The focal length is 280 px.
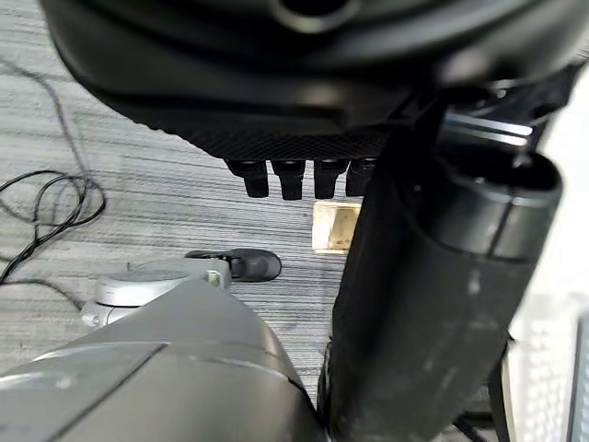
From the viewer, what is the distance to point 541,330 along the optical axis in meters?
0.262

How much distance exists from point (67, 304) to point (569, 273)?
73.8 cm

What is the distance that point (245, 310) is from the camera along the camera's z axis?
0.536 feet

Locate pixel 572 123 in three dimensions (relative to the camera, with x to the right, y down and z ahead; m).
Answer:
(0.256, -0.104, 0.269)

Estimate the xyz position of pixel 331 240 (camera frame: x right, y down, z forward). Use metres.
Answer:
(0.052, 0.020, 0.602)

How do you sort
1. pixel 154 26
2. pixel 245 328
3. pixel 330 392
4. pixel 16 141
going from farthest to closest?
1. pixel 16 141
2. pixel 245 328
3. pixel 330 392
4. pixel 154 26

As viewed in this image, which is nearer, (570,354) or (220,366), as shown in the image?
(220,366)

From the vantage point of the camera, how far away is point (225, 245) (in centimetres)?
56.2

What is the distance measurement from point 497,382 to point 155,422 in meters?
0.340

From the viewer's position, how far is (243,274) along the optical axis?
54.9 cm

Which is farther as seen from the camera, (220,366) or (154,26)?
(220,366)

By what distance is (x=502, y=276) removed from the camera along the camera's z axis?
0.042 metres

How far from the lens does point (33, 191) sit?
50.0 centimetres

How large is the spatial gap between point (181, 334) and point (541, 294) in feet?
1.012

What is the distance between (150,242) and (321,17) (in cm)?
58.5

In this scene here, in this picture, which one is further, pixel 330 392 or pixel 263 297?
pixel 263 297

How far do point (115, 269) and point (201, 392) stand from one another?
1.826 ft

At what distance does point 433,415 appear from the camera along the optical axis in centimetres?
5.7

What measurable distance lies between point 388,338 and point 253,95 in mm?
51

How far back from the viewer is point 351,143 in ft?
0.245

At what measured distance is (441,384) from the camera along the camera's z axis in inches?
2.04

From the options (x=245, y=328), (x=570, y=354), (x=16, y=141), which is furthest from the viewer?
(x=16, y=141)

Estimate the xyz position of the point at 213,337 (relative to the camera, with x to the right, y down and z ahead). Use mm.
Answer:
(-37, 42, 111)
